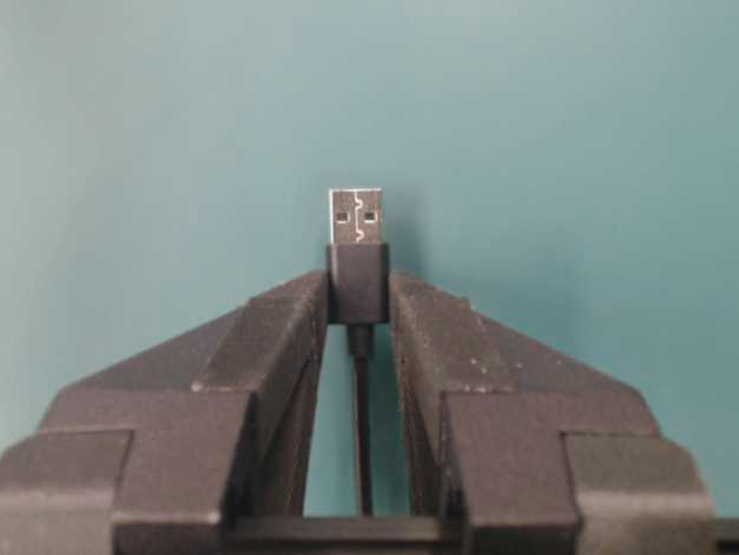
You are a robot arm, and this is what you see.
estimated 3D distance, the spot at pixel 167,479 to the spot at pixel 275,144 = 12 centimeters
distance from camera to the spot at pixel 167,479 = 7 centimeters
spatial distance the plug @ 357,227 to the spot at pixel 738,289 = 9 centimeters
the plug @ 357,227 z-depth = 17 centimeters
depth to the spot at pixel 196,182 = 18 centimeters
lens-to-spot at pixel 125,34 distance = 19 centimeters
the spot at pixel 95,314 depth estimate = 18 centimeters
